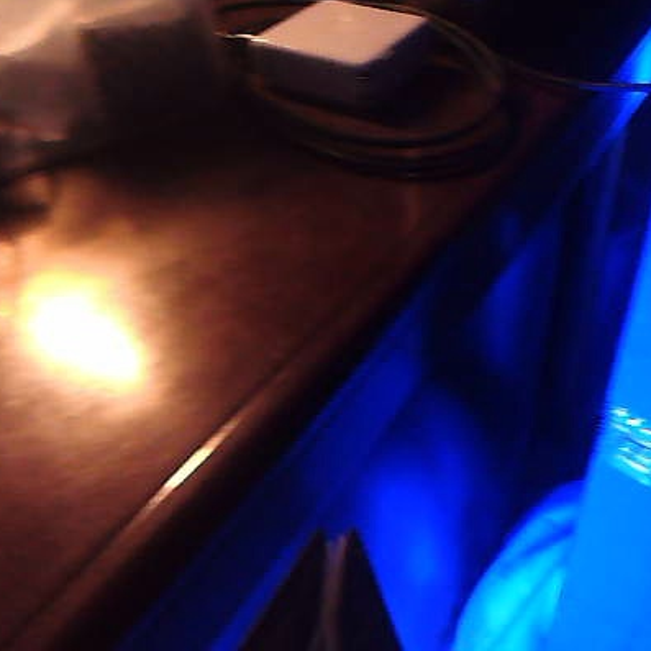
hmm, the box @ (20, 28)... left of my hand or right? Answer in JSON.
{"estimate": "left"}
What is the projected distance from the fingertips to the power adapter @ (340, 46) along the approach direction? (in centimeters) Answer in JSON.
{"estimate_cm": 34.3}
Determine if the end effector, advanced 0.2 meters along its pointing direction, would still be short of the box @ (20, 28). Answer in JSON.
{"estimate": true}
